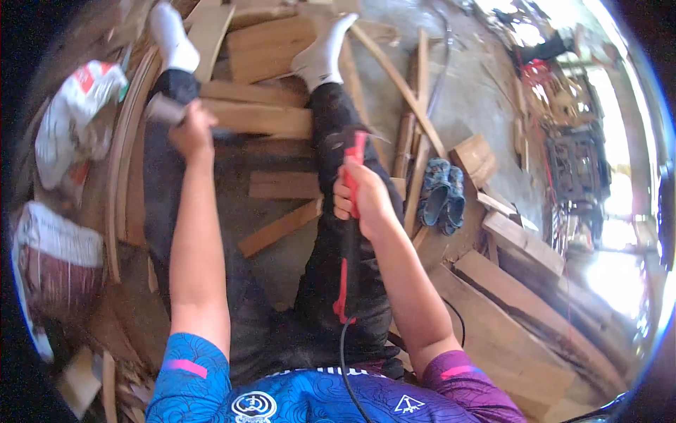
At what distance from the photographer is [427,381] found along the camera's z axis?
220 millimetres

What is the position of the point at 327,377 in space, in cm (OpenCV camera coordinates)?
(-2.4, 23.5, 24.9)

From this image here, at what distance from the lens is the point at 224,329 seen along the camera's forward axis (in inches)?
9.66

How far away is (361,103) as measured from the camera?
594mm

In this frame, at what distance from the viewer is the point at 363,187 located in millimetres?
305

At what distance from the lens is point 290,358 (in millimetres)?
302

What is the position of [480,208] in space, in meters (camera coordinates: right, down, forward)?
(0.699, -0.031, 0.958)

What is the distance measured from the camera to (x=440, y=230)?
0.825 metres

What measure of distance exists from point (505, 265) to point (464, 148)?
22.78 inches

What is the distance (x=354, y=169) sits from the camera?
31.9 centimetres

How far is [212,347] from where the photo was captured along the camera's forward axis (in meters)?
0.190

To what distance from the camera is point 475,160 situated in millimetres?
826

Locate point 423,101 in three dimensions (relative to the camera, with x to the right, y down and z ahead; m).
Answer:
(0.320, -0.457, 0.750)
